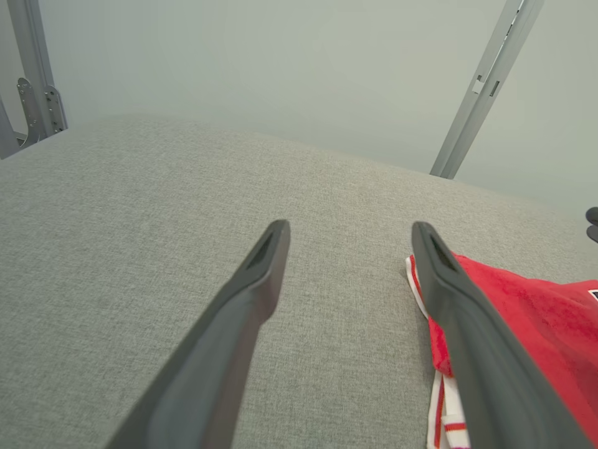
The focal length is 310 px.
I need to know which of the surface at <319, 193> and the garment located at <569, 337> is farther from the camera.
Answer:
surface at <319, 193>
